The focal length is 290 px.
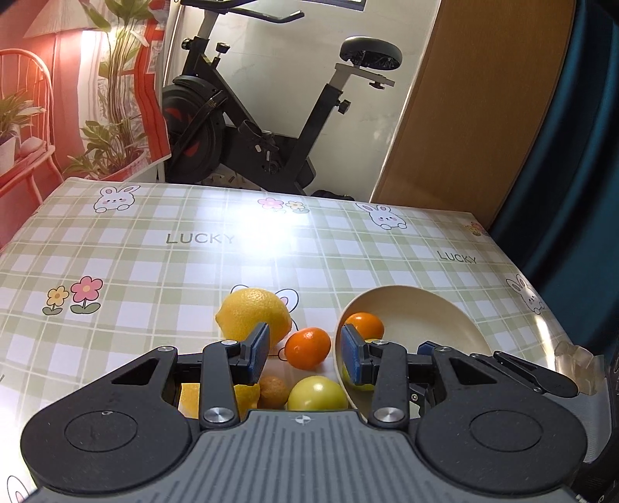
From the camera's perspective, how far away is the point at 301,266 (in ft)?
1.189

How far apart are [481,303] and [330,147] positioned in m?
1.111

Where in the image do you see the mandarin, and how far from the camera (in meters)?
(308, 346), 0.241 meters

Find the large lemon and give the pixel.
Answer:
(253, 315)

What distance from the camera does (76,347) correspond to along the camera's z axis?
0.677ft

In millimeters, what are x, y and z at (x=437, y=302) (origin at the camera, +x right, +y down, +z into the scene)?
(163, 50, 323)

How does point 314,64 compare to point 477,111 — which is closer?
point 477,111

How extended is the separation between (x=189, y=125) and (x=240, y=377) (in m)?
1.185

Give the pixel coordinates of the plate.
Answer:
[418,313]

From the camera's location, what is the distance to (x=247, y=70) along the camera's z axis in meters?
1.128

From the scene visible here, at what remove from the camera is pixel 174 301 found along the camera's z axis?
0.280 meters

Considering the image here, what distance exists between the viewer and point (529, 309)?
39.1 centimetres

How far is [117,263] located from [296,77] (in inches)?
46.55

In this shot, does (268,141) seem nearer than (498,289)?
No

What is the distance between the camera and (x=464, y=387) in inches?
2.53

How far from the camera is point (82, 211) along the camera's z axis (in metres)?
0.345

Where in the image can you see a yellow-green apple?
[315,393]

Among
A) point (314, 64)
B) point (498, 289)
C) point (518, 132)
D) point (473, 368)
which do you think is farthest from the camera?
point (314, 64)

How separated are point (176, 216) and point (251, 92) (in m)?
1.100

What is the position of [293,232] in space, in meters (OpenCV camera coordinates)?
(-0.014, -0.041, 0.411)

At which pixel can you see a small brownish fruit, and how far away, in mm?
[273,391], 211 mm

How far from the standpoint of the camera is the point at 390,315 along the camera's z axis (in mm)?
319

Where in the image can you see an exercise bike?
(284, 149)
